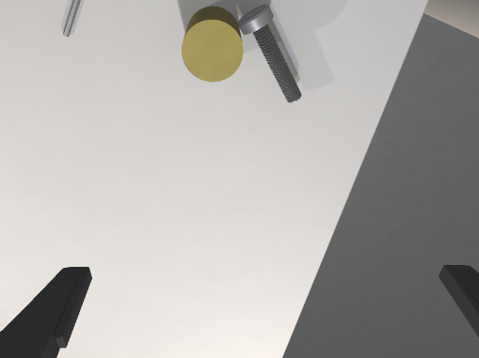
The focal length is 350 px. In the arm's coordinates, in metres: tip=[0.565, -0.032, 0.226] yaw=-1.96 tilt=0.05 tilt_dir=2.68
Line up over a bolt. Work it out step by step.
Bolt: at (270, 49)
Where the gripper would land: (237, 54)
Error right in the picture: about 0.032 m
Error up in the picture: about -0.005 m
Picture right, in the arm's axes = (cos(yaw), sin(yaw)) = (cos(-1.96), sin(-1.96)) = (-0.379, -0.925)
Picture up, in the arm's axes = (-sin(yaw), cos(yaw)) = (0.925, -0.379)
Move = error right * picture right + error up * picture up = 0.032 * (-0.379, -0.925) + (-0.005) * (0.925, -0.379) = (-0.017, -0.028) m
Target = tip + move = (0.565, -0.032) + (-0.017, -0.028) = (0.548, -0.060) m
Length of the move = sqrt((-0.017)^2 + (-0.028)^2) = 0.033 m
Already lined up (within 0.02 m)? 0.033 >= 0.02, so no
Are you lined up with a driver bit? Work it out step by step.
Driver bit: at (71, 15)
Where the gripper would land: (237, 54)
Error right in the picture: about -0.147 m
Error up in the picture: about 0.020 m
Picture right, in the arm's axes = (cos(yaw), sin(yaw)) = (cos(-1.96), sin(-1.96)) = (-0.379, -0.925)
Picture up, in the arm's axes = (-sin(yaw), cos(yaw)) = (0.925, -0.379)
Move = error right * picture right + error up * picture up = -0.147 * (-0.379, -0.925) + 0.020 * (0.925, -0.379) = (0.074, 0.128) m
Target = tip + move = (0.565, -0.032) + (0.074, 0.128) = (0.639, 0.096) m
Length of the move = sqrt(0.074^2 + 0.128^2) = 0.148 m
Lined up (within 0.02 m)? 0.148 >= 0.02, so no
